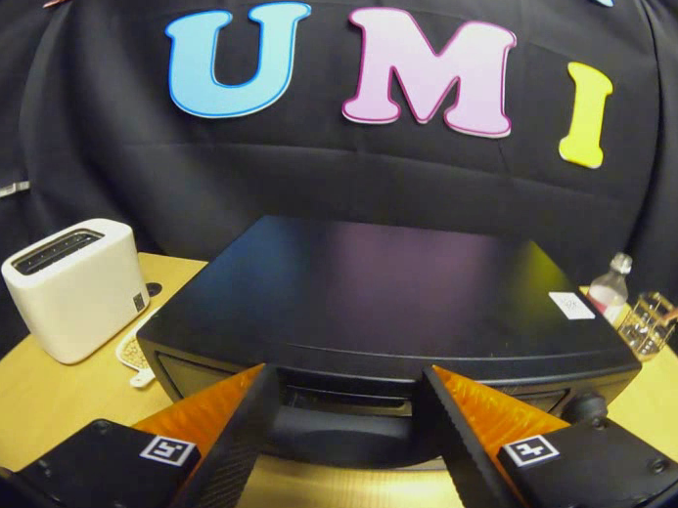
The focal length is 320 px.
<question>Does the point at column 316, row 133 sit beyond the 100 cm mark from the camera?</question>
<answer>No.</answer>
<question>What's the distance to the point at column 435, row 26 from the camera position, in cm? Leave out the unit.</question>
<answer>48.1</answer>
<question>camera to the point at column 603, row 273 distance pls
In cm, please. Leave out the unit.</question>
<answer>72.8</answer>
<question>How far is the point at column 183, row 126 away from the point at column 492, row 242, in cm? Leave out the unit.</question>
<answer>63.4</answer>
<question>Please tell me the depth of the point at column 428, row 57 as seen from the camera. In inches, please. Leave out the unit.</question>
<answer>20.3</answer>
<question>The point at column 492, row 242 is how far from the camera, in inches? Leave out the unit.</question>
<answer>11.9</answer>
